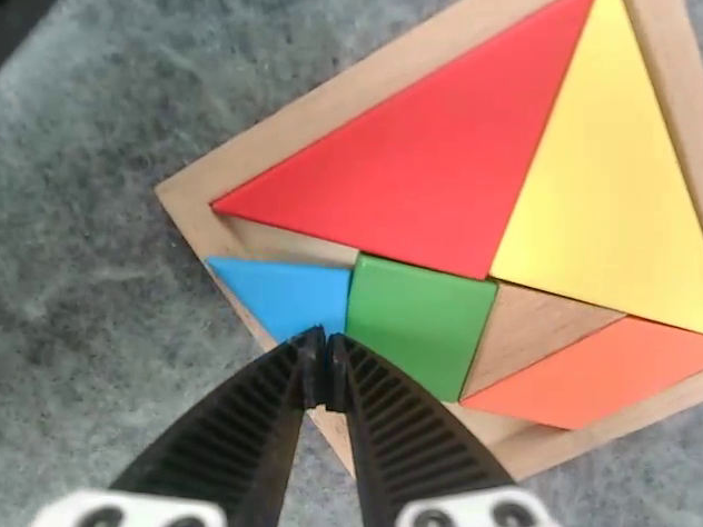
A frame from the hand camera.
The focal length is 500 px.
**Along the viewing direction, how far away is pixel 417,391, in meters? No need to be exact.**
0.10m.

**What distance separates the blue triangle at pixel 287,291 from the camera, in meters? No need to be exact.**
0.12m.

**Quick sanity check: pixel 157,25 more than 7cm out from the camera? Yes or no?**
Yes.

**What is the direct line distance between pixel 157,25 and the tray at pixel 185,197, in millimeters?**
38mm.

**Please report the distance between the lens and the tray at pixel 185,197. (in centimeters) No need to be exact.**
11cm.

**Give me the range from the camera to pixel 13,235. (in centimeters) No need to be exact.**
13cm.

